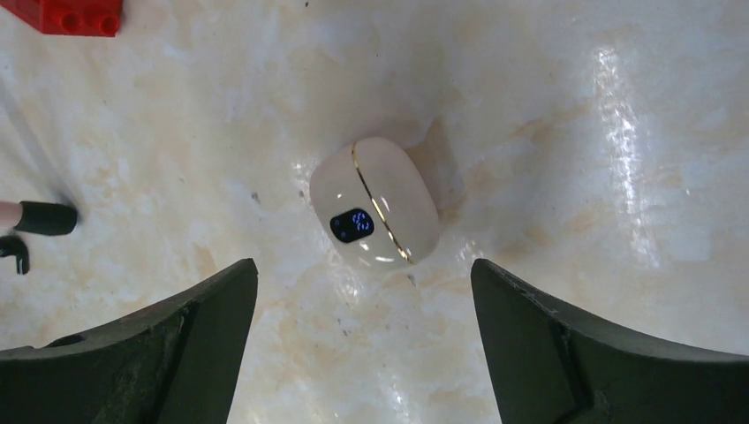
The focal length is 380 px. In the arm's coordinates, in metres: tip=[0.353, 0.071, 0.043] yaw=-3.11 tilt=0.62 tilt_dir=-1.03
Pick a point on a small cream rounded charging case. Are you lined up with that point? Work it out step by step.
Small cream rounded charging case: at (373, 203)
Spot straight below the gripper: (368, 262)
Gap right in the picture ≈ 0.003 m
Gap up in the picture ≈ 0.026 m
Picture right, in the arm's axes = (cos(yaw), sin(yaw)) = (cos(-3.11), sin(-3.11)) = (-1.000, -0.032)
Picture up, in the arm's axes = (-sin(yaw), cos(yaw)) = (0.032, -1.000)
Move = gap right × picture right + gap up × picture up = 0.003 × (-1.000, -0.032) + 0.026 × (0.032, -1.000) = (-0.002, -0.026) m
Goal = tip + move = (0.353, 0.071) + (-0.002, -0.026) = (0.351, 0.045) m
Length of the move = √((-0.002)² + (-0.026)²) = 0.026 m
Lined up (within 0.02 m)? 0.026 ≥ 0.02, so no
